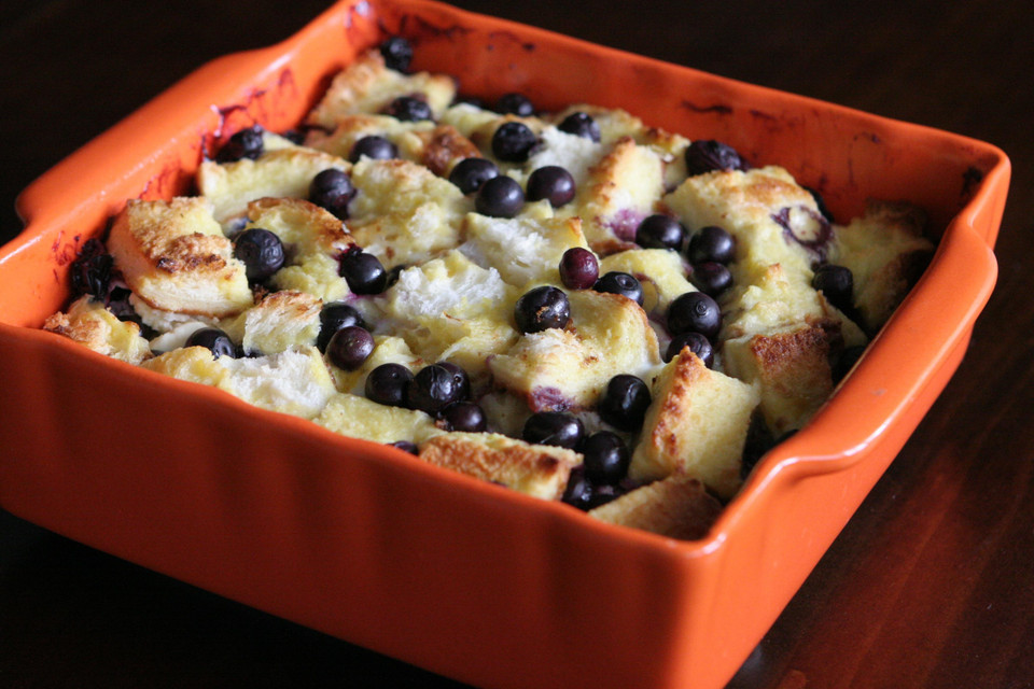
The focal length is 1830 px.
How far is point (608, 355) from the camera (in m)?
0.45
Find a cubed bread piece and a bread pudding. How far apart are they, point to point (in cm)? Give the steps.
Cubed bread piece: at (256, 377), depth ≈ 44.6 cm
Bread pudding: at (503, 294), depth ≈ 47.6 cm
Offset in the image plane ≈ 6.3 cm
Depth offset = 47.6 - 44.6 = 3.0 cm
Straight-line distance = √(offset in the image plane² + depth offset²) = √(6.3² + 3.0²) = 7.0 cm
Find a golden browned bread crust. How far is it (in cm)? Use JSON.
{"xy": [504, 461], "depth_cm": 40.8}
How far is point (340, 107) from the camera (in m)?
0.58
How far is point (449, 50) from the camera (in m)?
0.60
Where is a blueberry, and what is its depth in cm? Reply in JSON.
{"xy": [554, 430], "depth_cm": 42.6}
